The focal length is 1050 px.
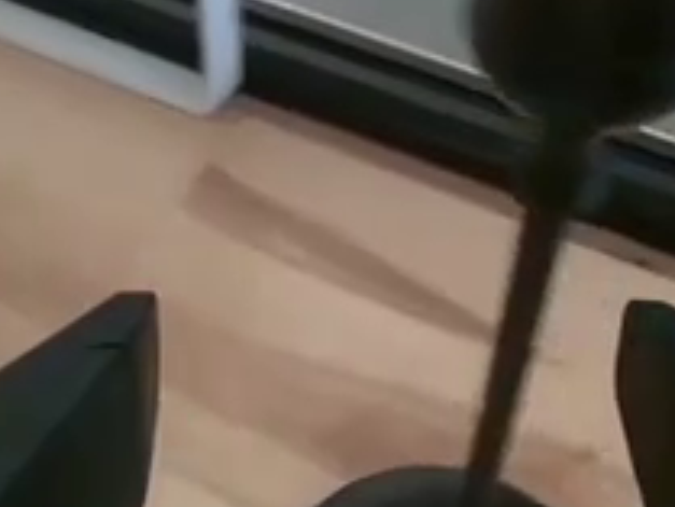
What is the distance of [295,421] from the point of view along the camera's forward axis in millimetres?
239

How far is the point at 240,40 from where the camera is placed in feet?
0.980

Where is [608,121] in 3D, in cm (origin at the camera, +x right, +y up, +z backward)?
(2.6, 1.3, -10.2)

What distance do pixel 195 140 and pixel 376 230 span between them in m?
0.059

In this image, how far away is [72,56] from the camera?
31.1 cm

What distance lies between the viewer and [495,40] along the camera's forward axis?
10.1 cm

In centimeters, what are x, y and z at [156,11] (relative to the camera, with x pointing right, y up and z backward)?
(-5.3, 7.1, -29.9)

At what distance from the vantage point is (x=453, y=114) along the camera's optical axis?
28.2 cm

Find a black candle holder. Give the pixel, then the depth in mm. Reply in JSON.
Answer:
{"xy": [537, 188], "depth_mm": 119}

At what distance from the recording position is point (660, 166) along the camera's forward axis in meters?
0.273

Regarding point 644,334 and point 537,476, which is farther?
point 537,476

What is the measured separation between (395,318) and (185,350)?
0.051 m

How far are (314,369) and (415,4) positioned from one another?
60.62 inches

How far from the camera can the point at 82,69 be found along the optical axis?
0.310 metres

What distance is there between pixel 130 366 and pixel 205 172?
19.7cm

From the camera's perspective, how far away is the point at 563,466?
23.6 cm

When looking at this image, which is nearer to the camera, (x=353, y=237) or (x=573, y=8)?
(x=573, y=8)

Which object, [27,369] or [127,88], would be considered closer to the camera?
[27,369]
